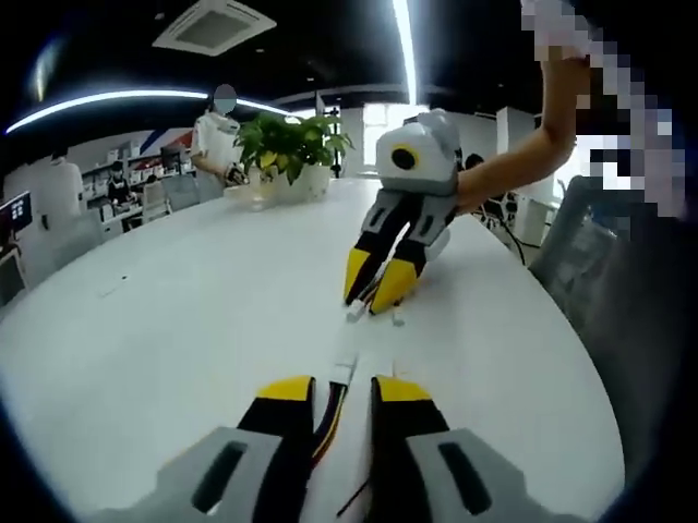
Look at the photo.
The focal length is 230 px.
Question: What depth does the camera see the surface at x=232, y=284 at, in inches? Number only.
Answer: 9.3

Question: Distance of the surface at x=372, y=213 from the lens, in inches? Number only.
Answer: 9.0

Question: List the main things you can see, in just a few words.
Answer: Two grippers, wires, table, leafy plant, people, ceiling lights.

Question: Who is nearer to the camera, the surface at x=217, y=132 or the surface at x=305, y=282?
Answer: surface at x=305, y=282

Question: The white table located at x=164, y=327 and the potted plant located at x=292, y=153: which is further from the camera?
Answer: potted plant

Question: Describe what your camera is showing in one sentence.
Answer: In an office, two grey and black grippers are above a white table with thin wires and small white connectors, and someone's arm reaches in to the farther gripper.

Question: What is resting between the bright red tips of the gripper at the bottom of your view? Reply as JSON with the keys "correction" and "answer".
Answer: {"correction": "The gripper's tips are yellow, not red.", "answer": "A few thin wires with a small white connector at the end."}

